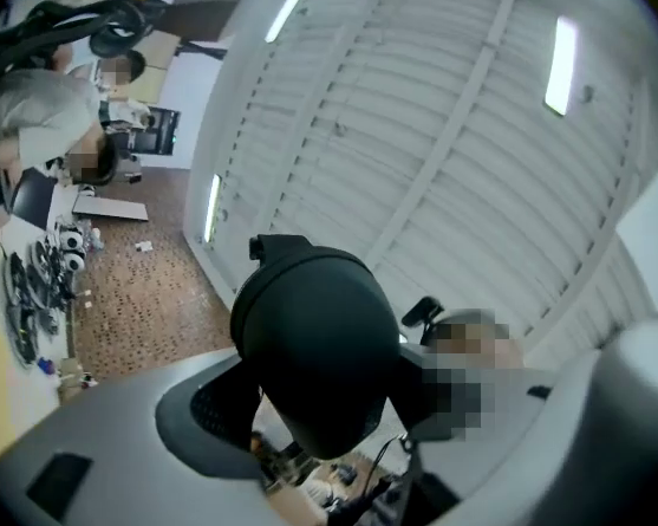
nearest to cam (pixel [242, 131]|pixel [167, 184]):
pixel [242, 131]
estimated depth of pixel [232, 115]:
2.36 m
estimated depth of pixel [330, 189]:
1.93 m
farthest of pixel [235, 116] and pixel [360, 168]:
pixel [235, 116]
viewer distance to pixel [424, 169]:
1.37 m
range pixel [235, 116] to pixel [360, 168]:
2.65 m
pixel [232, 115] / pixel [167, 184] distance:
4.51 m
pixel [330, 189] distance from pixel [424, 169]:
1.01 m
